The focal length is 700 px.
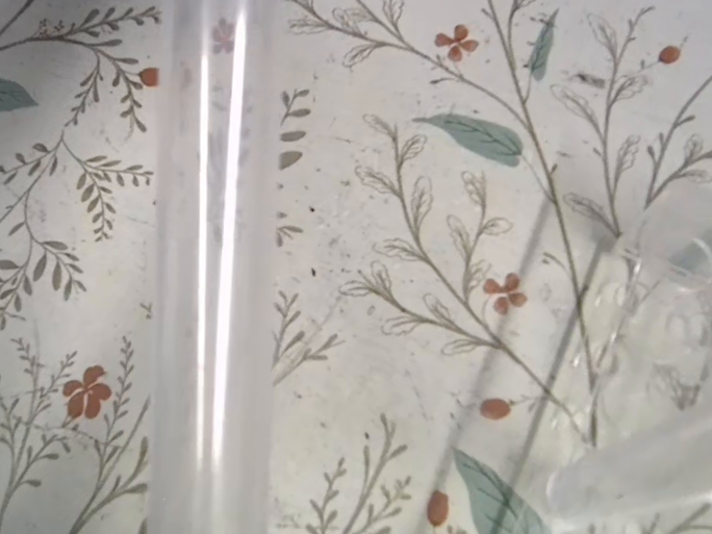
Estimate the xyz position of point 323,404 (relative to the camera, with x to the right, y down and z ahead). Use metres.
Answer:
(-0.011, 0.037, 0.204)

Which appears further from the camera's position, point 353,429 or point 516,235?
point 516,235

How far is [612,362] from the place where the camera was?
0.713ft

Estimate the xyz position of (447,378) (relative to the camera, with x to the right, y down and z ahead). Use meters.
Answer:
(0.023, 0.030, 0.211)

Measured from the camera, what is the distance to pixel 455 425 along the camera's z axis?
0.21 metres

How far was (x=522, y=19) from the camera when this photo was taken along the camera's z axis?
26.1 centimetres

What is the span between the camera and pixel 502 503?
200mm

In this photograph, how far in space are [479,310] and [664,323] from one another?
0.168 ft

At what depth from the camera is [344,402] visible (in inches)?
8.08

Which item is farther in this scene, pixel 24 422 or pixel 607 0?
pixel 607 0

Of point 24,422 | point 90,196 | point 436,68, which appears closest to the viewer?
point 24,422

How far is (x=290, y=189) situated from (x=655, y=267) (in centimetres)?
11.0

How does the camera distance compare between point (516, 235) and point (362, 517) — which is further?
point (516, 235)

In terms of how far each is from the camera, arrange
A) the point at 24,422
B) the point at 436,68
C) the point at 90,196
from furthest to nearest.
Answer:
1. the point at 436,68
2. the point at 90,196
3. the point at 24,422

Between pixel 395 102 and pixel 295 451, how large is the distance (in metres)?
0.11

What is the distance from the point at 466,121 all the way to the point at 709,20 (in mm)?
91

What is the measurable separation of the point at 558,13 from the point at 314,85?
0.293ft

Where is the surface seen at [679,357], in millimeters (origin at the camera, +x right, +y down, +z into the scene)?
(87, 23, 220)

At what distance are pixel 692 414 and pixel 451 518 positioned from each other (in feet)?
0.23

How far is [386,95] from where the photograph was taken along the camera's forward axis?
9.65 inches

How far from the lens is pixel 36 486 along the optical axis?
0.611 feet

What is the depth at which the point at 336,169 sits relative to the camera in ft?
0.76

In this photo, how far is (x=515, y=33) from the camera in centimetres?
25.9
